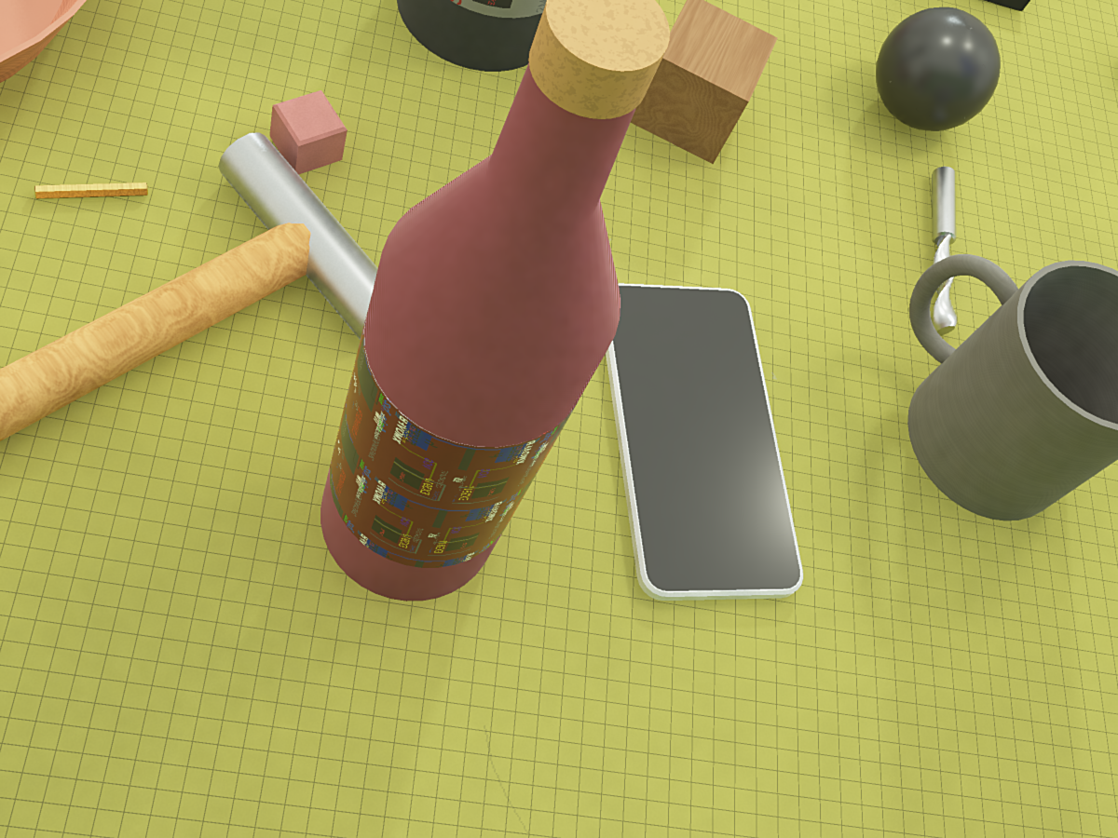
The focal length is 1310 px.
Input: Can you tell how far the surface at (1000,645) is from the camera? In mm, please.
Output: 608 mm
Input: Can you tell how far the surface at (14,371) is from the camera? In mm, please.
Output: 521 mm
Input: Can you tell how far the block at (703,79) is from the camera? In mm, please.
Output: 654 mm
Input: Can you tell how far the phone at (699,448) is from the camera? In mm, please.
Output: 605 mm
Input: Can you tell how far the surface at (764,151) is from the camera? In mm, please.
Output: 712 mm
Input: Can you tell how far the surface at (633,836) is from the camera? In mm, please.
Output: 525 mm
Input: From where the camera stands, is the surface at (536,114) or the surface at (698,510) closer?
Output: the surface at (536,114)
